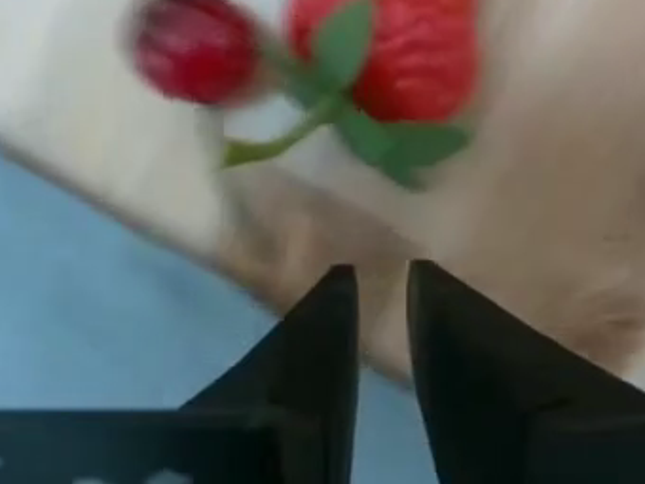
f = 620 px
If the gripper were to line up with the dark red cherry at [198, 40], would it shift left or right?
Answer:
Left
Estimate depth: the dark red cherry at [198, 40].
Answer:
11 cm
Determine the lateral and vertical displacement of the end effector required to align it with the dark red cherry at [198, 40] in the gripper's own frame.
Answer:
Left 3 cm and up 4 cm
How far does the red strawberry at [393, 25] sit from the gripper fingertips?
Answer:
5 cm
